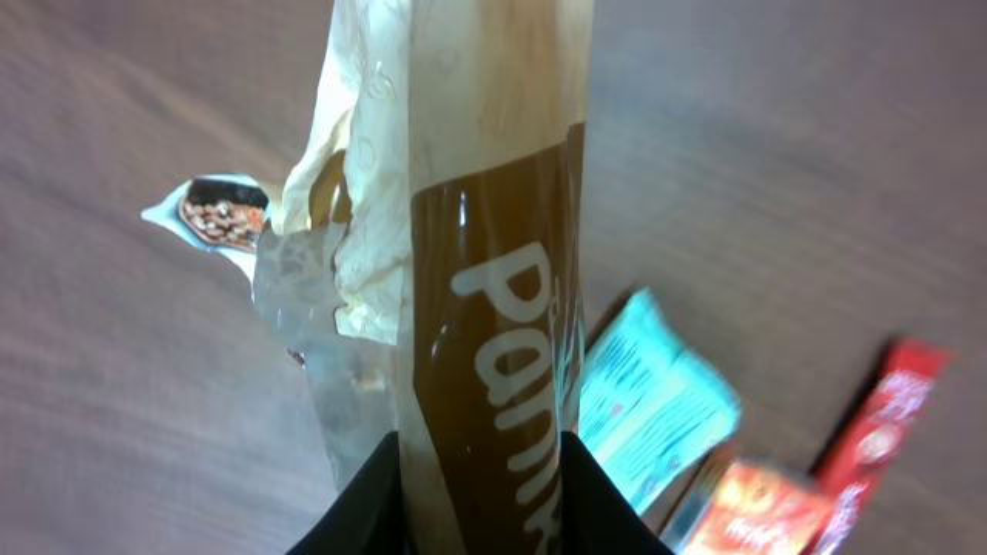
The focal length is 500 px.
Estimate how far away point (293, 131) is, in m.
0.24
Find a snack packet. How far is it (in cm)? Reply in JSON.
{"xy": [659, 407], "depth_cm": 22.7}
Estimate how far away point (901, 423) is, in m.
0.25
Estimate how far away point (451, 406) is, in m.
0.06
